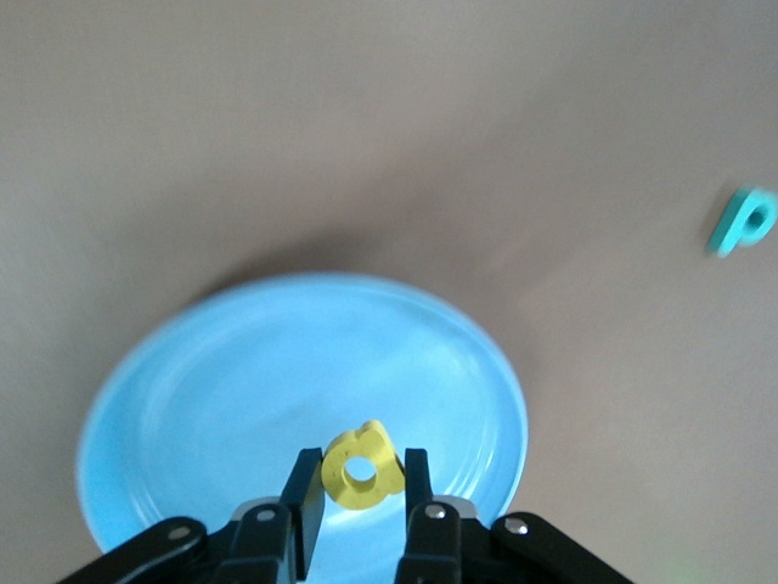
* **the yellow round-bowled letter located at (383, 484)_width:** 2.6 cm
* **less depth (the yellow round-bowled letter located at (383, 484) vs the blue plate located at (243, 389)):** The yellow round-bowled letter
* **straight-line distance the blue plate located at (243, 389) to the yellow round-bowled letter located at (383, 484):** 9.0 cm
